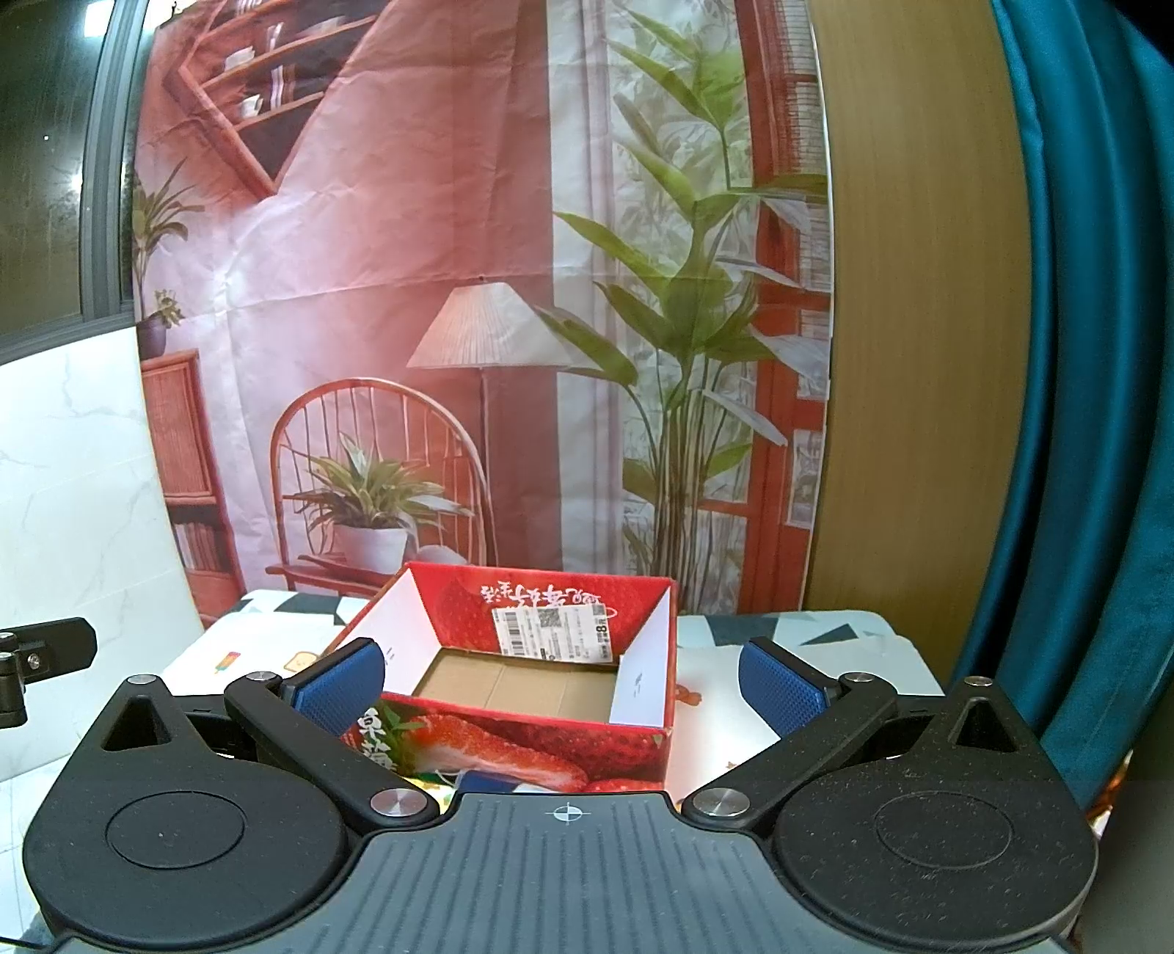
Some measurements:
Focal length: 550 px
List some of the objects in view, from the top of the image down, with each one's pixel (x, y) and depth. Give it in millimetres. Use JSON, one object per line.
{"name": "printed backdrop curtain", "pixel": [537, 283], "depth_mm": 704}
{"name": "red cardboard box", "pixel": [557, 681], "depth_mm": 592}

